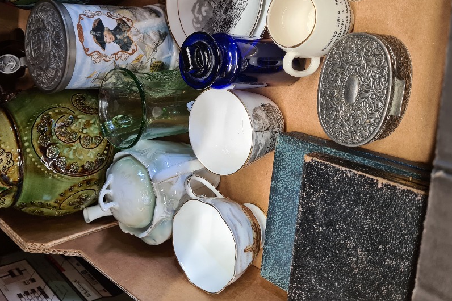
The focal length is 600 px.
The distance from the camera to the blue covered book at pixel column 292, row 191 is 55.1 centimetres.
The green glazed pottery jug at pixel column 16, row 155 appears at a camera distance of 63.4 centimetres.
